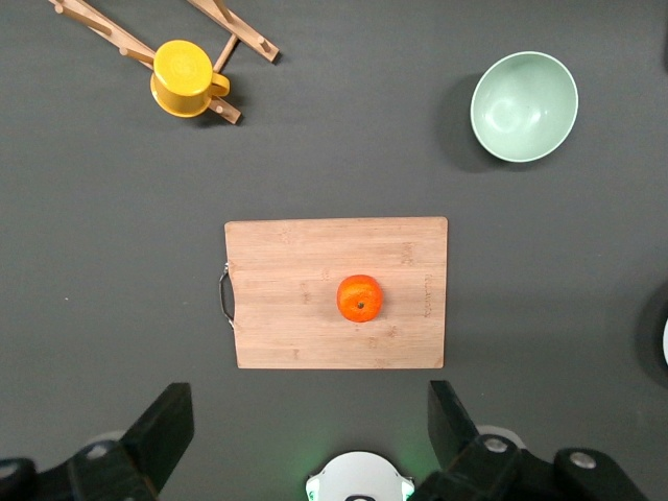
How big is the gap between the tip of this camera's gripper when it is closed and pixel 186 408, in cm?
4.8

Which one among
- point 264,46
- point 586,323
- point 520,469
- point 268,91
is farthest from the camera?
point 586,323

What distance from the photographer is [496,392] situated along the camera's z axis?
654 mm

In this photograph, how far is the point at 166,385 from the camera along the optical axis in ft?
2.239

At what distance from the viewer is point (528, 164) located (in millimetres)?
579

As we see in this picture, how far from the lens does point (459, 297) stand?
2.051 ft

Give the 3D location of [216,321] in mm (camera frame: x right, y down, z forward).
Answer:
(-195, 109, 654)

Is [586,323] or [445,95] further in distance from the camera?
[586,323]

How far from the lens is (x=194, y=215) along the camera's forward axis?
61.9 centimetres

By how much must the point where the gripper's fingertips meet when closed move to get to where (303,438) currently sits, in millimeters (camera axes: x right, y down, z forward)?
(-48, 253, 525)

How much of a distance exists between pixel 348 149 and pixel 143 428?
519 mm

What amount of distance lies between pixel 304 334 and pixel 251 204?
219 mm

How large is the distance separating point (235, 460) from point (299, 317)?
297 millimetres

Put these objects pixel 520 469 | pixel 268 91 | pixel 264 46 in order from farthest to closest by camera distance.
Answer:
pixel 268 91 > pixel 264 46 > pixel 520 469

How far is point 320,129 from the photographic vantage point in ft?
1.916

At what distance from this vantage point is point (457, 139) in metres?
0.577

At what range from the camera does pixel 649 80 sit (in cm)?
54.8

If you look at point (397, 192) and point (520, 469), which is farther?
point (397, 192)

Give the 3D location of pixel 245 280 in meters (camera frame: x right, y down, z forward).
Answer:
(-0.141, 0.039, 0.625)

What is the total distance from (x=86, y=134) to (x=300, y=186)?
331 mm

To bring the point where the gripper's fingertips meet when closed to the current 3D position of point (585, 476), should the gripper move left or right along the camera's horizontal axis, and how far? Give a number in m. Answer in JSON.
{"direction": "right", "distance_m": 0.066}

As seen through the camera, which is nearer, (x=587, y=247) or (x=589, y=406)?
(x=587, y=247)

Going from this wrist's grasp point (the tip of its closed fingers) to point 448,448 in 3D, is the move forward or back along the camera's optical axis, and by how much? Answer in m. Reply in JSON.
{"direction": "back", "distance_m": 0.042}

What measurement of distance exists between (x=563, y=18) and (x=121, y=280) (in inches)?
29.55

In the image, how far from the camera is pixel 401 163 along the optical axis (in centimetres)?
58.8

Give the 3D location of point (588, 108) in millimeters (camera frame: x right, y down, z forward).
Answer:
(350, -205, 559)

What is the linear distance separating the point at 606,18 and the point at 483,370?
1.732 feet
